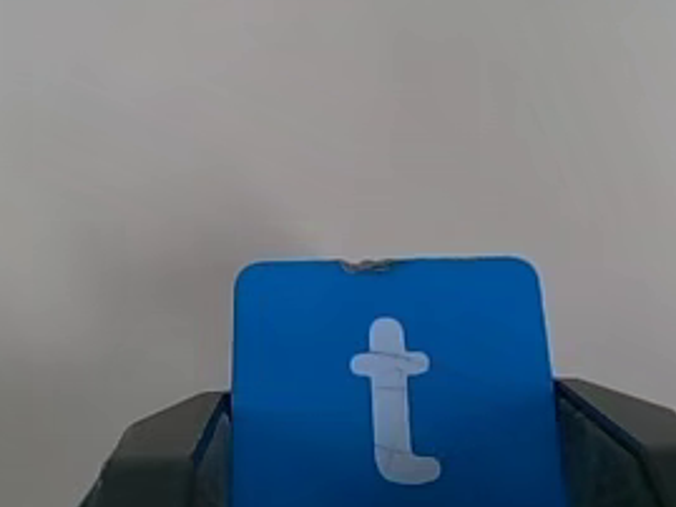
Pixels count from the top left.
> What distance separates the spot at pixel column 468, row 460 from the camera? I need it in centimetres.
about 9.2 cm
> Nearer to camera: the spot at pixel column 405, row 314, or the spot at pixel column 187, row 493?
the spot at pixel column 187, row 493
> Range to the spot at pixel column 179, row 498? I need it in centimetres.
about 7.2 cm
